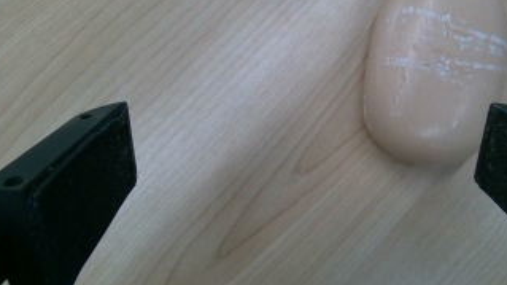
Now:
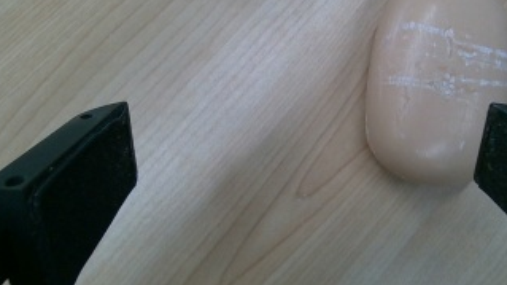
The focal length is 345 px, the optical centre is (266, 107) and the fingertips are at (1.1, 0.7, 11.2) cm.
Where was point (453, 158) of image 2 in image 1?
[447, 137]
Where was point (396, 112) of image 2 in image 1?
[393, 91]
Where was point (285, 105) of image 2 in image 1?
[287, 85]
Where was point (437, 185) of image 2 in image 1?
[432, 164]
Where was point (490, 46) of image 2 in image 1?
[485, 32]
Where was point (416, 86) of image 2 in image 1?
[413, 67]
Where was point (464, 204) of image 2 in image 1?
[457, 185]
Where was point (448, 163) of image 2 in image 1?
[442, 142]
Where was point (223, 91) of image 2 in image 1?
[228, 70]
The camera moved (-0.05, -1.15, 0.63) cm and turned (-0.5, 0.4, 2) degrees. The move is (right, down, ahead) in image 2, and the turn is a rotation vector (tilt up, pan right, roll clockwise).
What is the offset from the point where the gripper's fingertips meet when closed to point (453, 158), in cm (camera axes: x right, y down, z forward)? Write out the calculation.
In image 1: (447, 137)
Lens distortion: small
Without the rotation = (447, 137) rotated by (0.5, -0.4, -2) degrees = (445, 128)
Parallax in y = 128 − 158 = -30 px
Pixels from centre = 128 − 107 = 21 px
Depth = (focal length × move down − pixels from centre × move ahead) / parallax = (345 × (-1.15) − 21 × 0.63) / (-30) = (-396.75 − 13.23) / (-30) = -409.98 / (-30) = 13.7 cm
Right of the camera = (x − centre x) × depth / focal length = (453 − 266) × 13.7 / 345 = 7.4 cm
Down from the camera = (y − centre y) × depth / focal length = (158 − 107) × 13.7 / 345 = 2.0 cm
From the fingertips = (right, down, depth) − fingertips = (7.4, 2.0, 13.7) − (1.1, 0.7, 11.2) = (6.3, 1.3, 2.5) cm
Between the fingers? no
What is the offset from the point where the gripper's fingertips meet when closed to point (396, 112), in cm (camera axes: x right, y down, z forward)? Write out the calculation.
In image 1: (393, 91)
Lens distortion: small
Without the rotation = (393, 91) rotated by (0.5, -0.4, -2) degrees = (390, 84)
Parallax in y = 84 − 112 = -28 px
Pixels from centre = 84 − 107 = -23 px
Depth = (focal length × move down − pixels from centre × move ahead) / parallax = (345 × (-1.15) − (-23) × 0.63) / (-28) = (-396.75 − (-14.49)) / (-28) = -382.26 / (-28) = 13.7 cm
Right of the camera = (x − centre x) × depth / focal length = (396 − 266) × 13.7 / 345 = 5.2 cm
Down from the camera = (y − centre y) × depth / focal length = (112 − 107) × 13.7 / 345 = 0.2 cm
From the fingertips = (right, down, depth) − fingertips = (5.2, 0.2, 13.7) − (1.1, 0.7, 11.2) = (4.1, -0.5, 2.5) cm
Between the fingers? no
